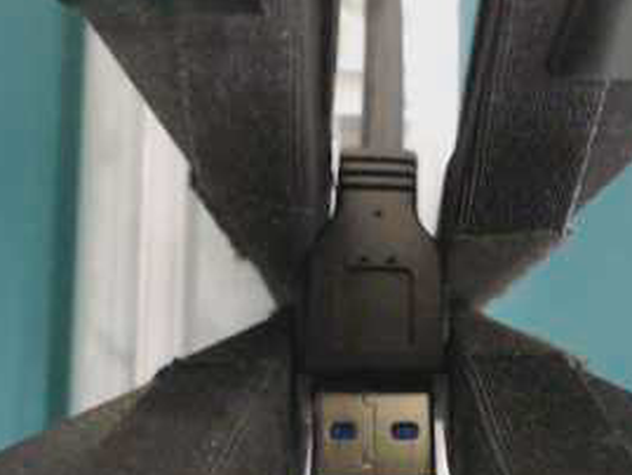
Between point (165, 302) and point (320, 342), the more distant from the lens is point (165, 302).
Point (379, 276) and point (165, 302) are 4 in apart.
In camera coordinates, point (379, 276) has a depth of 6 in.
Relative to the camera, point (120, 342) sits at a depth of 9 in.
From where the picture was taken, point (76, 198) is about 11 in away.
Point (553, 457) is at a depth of 4 in.
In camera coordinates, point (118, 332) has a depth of 9 in.
